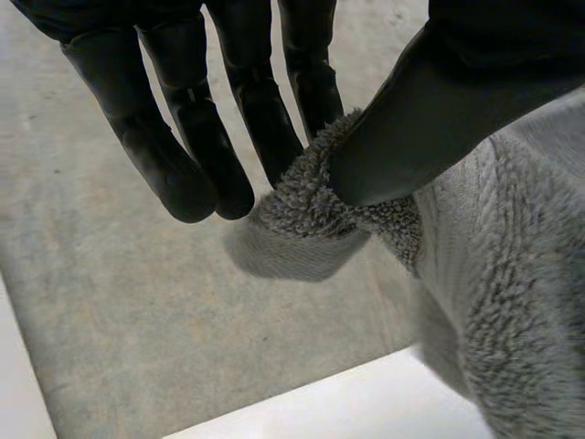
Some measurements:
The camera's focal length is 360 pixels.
**How far would I have to move to get from pixel (79, 369) to pixel (367, 395) in a straight line in metres? Answer in a sentence.**
The straight-line distance between pixel (79, 369) and pixel (367, 395) is 0.461 metres.

**Pixel (281, 349) is how far from the camera in metres? Answer in a sentence.**
Pixel (281, 349) sits 0.616 metres from the camera.

**What is the depth value of pixel (319, 308) in metres? Answer in a sentence.**
The camera is separated from pixel (319, 308) by 0.624 metres.

**Estimate how far pixel (281, 349) lies from pixel (319, 308) in the physical scene. [metres] Answer in a sentence.**
A straight line from pixel (319, 308) to pixel (281, 349) would be 0.096 metres long.

**Please determine how far apart pixel (69, 112) and pixel (189, 399) are. [metres] Answer in a sentence.**
Measured in 3D, the distance from pixel (69, 112) to pixel (189, 399) is 0.508 metres.

**depth of pixel (122, 362)
[metres] Answer in a sentence.**
Pixel (122, 362) appears at a camera distance of 0.584 metres.

